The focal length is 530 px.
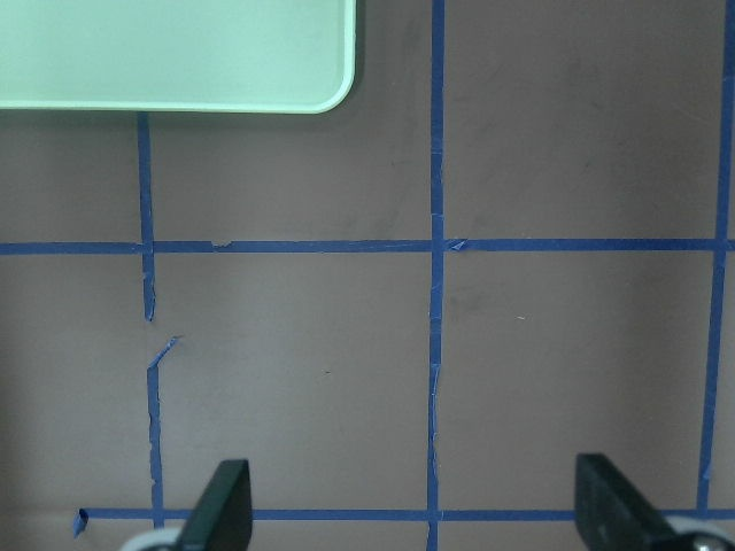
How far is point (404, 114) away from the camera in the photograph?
1.423 ft

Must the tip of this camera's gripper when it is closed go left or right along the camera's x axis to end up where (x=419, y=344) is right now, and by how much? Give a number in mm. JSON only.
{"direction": "right", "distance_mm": 31}

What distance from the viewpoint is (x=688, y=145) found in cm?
43.4

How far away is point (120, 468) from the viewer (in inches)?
18.48

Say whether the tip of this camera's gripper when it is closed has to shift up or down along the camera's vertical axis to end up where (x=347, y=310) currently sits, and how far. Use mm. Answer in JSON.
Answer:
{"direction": "up", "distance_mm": 30}

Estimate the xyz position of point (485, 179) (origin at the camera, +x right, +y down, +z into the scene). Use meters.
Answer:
(0.096, -0.081, 0.439)

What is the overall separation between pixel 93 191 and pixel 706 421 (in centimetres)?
55.8

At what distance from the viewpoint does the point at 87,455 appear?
46.8 cm

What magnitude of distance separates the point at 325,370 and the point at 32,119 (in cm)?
31.9

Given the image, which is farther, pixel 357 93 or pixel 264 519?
pixel 264 519

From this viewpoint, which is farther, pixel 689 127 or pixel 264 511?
pixel 264 511

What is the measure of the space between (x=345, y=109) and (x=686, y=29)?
0.920 feet

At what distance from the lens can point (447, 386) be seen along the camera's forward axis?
45.9 cm

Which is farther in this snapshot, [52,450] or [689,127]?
[52,450]

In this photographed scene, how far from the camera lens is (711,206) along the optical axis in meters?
0.440

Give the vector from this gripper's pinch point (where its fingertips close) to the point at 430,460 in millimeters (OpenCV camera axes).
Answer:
(41, 103, 306)

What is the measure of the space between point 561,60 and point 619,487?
0.389 m

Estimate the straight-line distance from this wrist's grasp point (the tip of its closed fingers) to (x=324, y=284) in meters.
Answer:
0.298

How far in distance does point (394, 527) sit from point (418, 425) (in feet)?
0.318

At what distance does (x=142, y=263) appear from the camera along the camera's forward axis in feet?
1.474

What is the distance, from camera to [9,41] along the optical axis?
42.8 centimetres

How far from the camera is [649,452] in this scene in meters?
0.464

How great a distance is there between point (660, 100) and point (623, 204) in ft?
0.289

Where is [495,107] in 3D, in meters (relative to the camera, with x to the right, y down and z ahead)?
(0.103, -0.138, 0.432)

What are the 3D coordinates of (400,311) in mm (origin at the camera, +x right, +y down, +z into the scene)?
(26, 29, 452)
